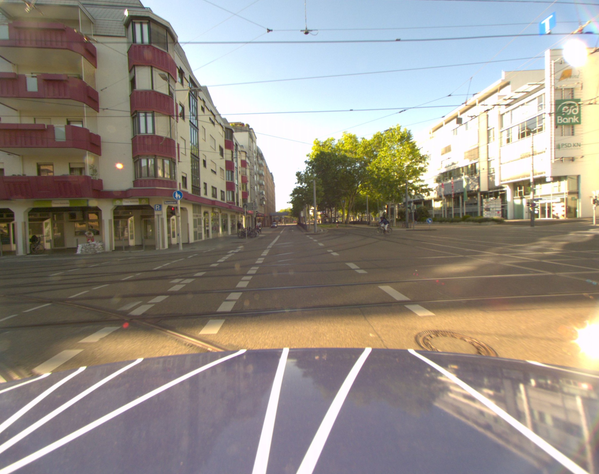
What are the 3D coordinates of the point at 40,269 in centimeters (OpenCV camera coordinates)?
(-1111, 140, 984)

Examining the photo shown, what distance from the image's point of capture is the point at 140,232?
767 inches

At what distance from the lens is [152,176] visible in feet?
48.3

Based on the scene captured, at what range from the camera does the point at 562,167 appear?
124 feet

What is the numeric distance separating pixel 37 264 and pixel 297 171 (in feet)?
100

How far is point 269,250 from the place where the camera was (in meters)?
14.1

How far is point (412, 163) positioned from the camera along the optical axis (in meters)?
35.6

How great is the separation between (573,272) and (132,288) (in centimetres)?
1189

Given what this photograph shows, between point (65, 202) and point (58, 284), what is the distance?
35.0 ft

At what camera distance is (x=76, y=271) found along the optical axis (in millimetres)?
9275

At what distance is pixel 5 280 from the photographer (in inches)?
312

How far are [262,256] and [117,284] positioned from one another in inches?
236

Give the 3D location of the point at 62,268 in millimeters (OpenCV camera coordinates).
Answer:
(-10317, 1361, 10054)

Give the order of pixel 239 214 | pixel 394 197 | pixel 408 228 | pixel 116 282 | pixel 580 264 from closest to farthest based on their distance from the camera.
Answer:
1. pixel 116 282
2. pixel 580 264
3. pixel 408 228
4. pixel 394 197
5. pixel 239 214

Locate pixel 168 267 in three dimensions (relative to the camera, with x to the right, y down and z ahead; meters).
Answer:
(-5.22, 1.20, 9.42)

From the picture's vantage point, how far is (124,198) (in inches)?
572

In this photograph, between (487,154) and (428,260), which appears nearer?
(428,260)

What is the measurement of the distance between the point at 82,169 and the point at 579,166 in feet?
197

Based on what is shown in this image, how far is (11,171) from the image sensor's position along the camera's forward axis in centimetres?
1377

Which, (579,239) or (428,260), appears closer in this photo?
(428,260)

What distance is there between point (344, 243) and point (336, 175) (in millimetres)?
37651

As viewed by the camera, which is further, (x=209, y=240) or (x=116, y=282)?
(x=209, y=240)

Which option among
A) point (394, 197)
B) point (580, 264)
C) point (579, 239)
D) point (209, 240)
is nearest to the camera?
point (580, 264)
